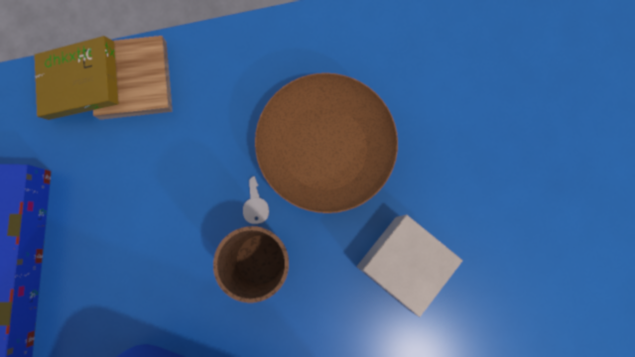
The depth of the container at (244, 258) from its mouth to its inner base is 82 millimetres.
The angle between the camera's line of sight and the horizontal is 82 degrees.
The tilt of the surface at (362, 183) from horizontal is 43 degrees.
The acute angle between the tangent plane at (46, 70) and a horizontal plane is 17 degrees.
